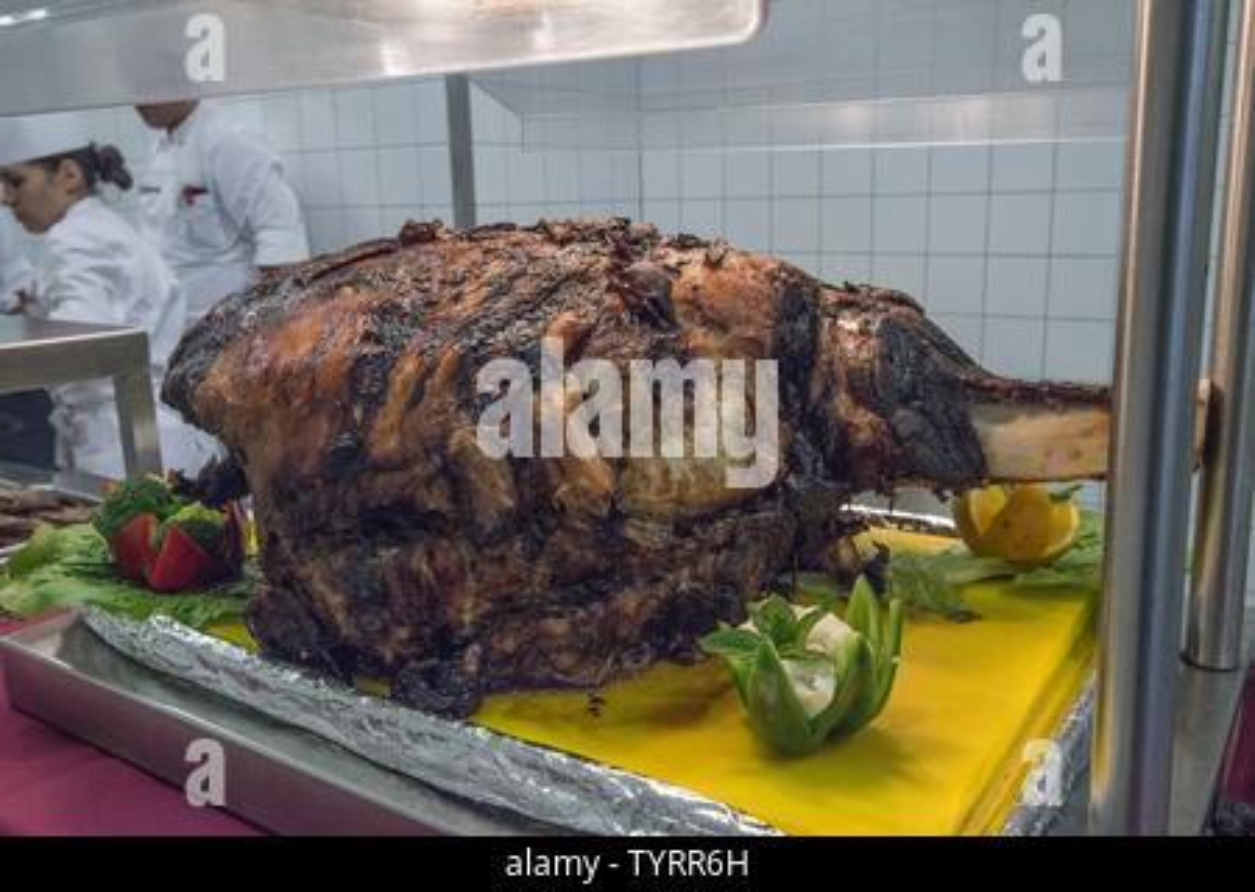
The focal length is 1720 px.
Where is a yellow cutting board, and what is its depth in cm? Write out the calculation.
Pixel: (877, 767)
Opposite edges: (232, 634), (1077, 692)
Apparent span = √((1077 − 232)² + (692 − 634)²) = 847 px
Physical span ≈ 47.3 cm
Depth = focal length × physical span / apparent span = 1720 × 47.3 / 847 = 96.1 cm
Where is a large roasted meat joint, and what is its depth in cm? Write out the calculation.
Pixel: (567, 522)
Opposite edges: (207, 480), (1103, 405)
Apparent span = √((1103 − 207)² + (480 − 405)²) = 899 px
Physical span ≈ 53.4 cm
Depth = focal length × physical span / apparent span = 1720 × 53.4 / 899 = 102.2 cm
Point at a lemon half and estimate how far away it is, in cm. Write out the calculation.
Pixel: (1016, 522)
Opposite edges: (955, 517), (1077, 528)
Apparent span = √((1077 − 955)² + (528 − 517)²) = 122 px
Physical span ≈ 8.2 cm
Depth = focal length × physical span / apparent span = 1720 × 8.2 / 122 = 115.6 cm
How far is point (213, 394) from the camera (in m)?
1.068
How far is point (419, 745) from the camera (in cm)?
92.8
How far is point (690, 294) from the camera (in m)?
1.031
